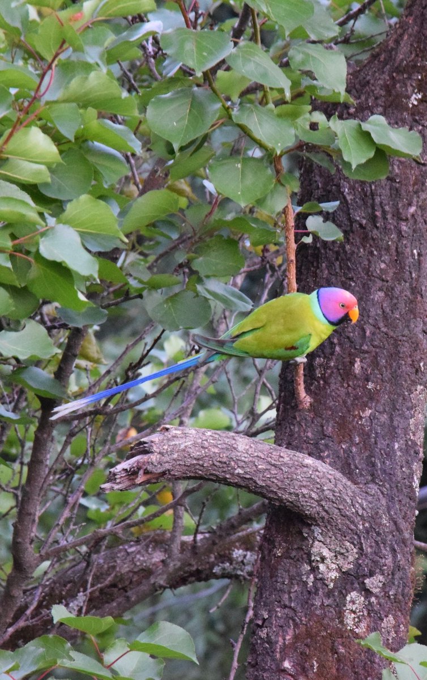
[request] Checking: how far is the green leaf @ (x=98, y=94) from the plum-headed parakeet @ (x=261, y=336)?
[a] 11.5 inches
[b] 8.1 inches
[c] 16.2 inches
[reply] [c] 16.2 inches
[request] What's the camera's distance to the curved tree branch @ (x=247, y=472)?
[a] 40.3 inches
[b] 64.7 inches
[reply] [a] 40.3 inches
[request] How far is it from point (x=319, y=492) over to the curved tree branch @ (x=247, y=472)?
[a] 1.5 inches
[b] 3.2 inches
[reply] [b] 3.2 inches
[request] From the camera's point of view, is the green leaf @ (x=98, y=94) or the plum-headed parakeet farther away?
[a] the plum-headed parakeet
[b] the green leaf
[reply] [a] the plum-headed parakeet
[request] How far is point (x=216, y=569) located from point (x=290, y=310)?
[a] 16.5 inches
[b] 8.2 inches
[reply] [a] 16.5 inches
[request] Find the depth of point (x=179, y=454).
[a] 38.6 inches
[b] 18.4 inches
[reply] [a] 38.6 inches
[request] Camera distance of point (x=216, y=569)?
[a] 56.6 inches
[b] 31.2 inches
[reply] [a] 56.6 inches
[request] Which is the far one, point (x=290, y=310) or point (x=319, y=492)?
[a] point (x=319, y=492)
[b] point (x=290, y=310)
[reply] [b] point (x=290, y=310)
